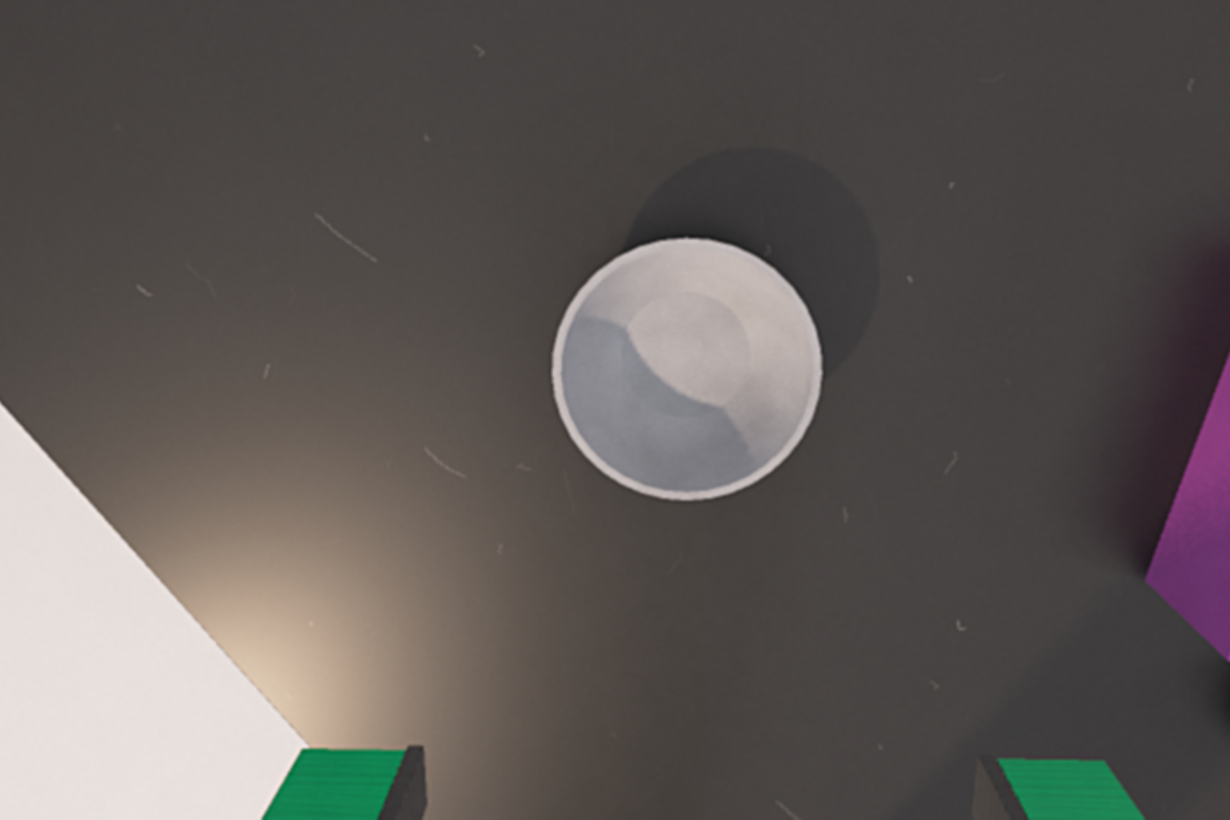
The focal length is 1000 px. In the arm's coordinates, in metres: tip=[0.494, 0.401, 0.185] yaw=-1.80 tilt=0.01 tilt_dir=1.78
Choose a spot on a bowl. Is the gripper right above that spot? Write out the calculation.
Bowl: pixel (687, 368)
Spot straight below the gripper: (681, 343)
Gap right in the image ≈ 0.002 m
Gap up in the image ≈ -0.010 m
Image right, in the arm's axes = (cos(yaw), sin(yaw)) = (cos(-1.80), sin(-1.80)) = (-0.227, -0.974)
Image up, in the arm's axes = (-sin(yaw), cos(yaw)) = (0.974, -0.227)
Move = gap right · image right + gap up · image up = 0.002 · (-0.227, -0.974) + (-0.010) · (0.974, -0.227) = (-0.010, 0.000) m
Goal = tip + move = (0.494, 0.401) + (-0.010, 0.000) = (0.484, 0.401) m
Distance to move = √((-0.010)² + 0.000²) = 0.010 m
Lined up (within 0.02 m)? 0.010 < 0.02, so yes
